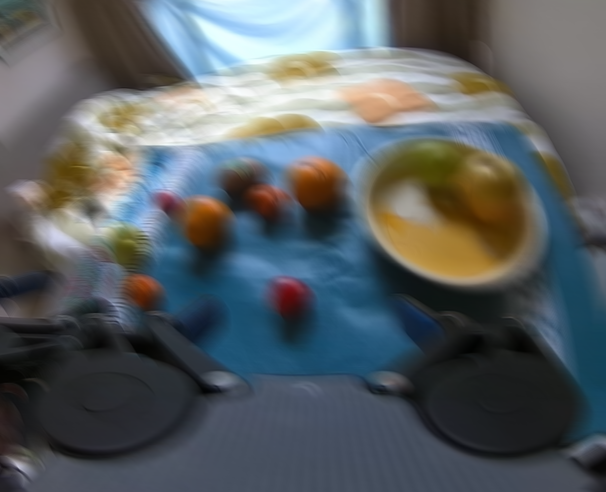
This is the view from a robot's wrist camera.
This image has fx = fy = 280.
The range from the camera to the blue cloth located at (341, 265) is 26.9 cm.
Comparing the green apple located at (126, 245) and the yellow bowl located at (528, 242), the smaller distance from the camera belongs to the yellow bowl.
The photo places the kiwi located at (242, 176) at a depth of 34.2 cm.
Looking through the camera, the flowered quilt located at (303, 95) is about 92.2 cm away.
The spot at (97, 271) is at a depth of 33.2 cm.
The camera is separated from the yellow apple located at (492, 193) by 22.9 cm.
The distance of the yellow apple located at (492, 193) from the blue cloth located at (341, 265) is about 16.7 cm.
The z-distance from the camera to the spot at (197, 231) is 29.3 cm.
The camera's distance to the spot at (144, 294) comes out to 26.7 cm.
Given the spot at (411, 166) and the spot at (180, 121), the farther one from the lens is the spot at (180, 121).
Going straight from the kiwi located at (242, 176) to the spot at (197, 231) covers 9.3 cm.
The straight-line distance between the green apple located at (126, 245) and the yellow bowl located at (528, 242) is 44.7 cm.
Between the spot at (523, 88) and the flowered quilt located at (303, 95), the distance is 92.9 cm.
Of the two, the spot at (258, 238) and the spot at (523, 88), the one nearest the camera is the spot at (258, 238).
